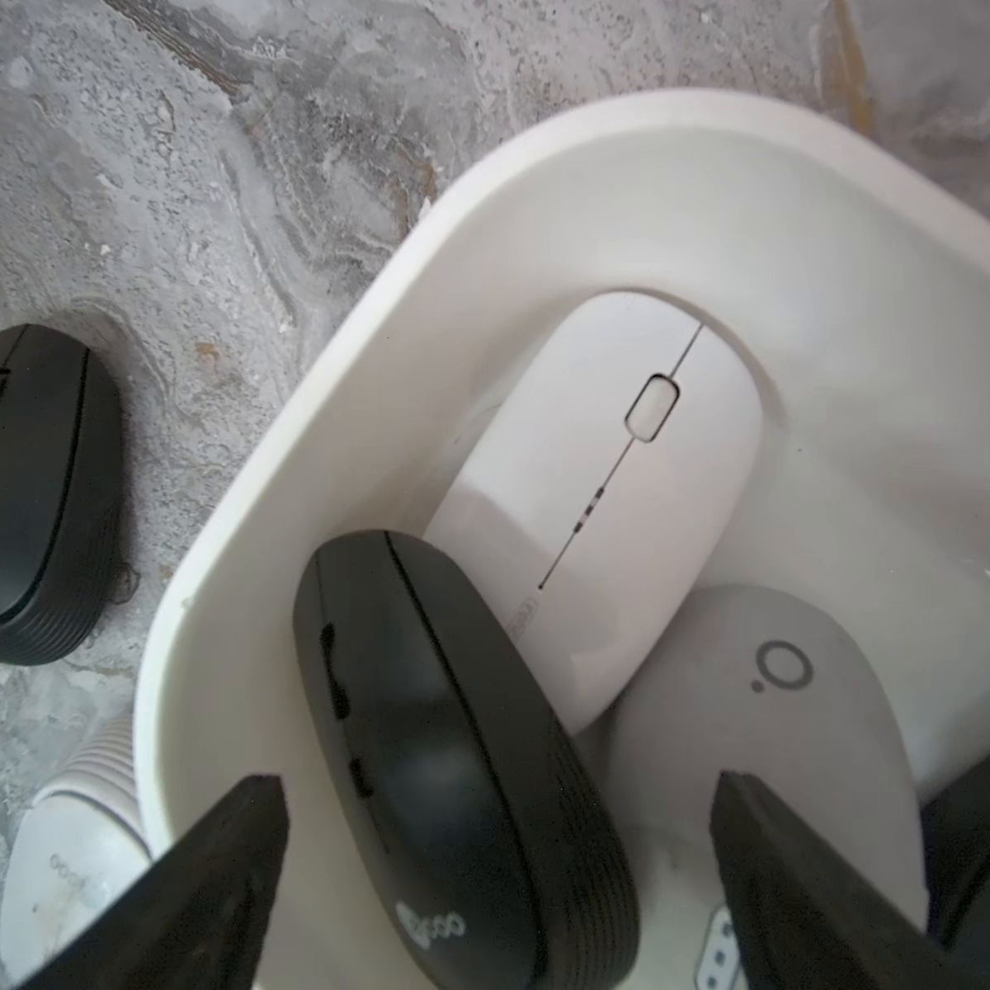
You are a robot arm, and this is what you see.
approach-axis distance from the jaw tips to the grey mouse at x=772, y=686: 2 centimeters
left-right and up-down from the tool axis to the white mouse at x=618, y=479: 2 centimeters right; 4 centimeters up
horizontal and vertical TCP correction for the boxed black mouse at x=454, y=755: 1 centimeter left; 1 centimeter up
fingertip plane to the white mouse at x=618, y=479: 5 centimeters
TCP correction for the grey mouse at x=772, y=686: 5 centimeters right; 0 centimeters up
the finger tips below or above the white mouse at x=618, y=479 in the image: below
